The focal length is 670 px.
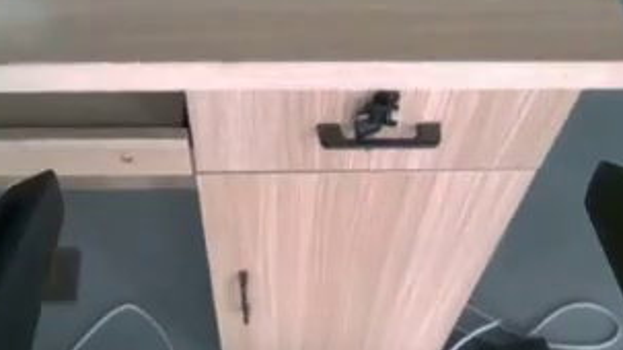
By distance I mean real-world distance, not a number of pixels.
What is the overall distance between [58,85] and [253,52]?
0.493ft

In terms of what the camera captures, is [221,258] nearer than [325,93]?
No

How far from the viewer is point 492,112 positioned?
1.878 ft

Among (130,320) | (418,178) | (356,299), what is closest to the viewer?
(418,178)

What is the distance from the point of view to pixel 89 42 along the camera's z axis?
0.509m

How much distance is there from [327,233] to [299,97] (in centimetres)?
20.5

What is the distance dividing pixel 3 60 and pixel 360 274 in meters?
0.455

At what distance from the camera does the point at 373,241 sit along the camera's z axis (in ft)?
2.378

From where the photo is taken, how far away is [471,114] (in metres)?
0.574

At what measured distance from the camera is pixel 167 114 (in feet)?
1.992

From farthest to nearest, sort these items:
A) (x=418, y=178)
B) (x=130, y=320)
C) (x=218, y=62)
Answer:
(x=130, y=320)
(x=418, y=178)
(x=218, y=62)

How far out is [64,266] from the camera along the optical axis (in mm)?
1137

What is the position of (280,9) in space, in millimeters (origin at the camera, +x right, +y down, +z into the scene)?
(-26, -132, 545)

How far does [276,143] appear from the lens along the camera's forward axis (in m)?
0.594

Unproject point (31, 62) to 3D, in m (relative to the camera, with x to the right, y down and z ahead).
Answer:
(-0.209, -0.084, 0.493)

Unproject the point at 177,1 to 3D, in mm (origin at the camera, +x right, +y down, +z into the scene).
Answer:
(-109, -140, 545)

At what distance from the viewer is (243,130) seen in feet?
1.896

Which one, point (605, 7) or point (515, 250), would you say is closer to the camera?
point (605, 7)

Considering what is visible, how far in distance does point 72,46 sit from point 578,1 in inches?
15.94

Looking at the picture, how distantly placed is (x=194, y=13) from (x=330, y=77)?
121 mm

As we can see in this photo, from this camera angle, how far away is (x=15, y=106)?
0.581m

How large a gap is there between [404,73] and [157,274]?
0.749 m

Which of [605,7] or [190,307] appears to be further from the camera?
[190,307]
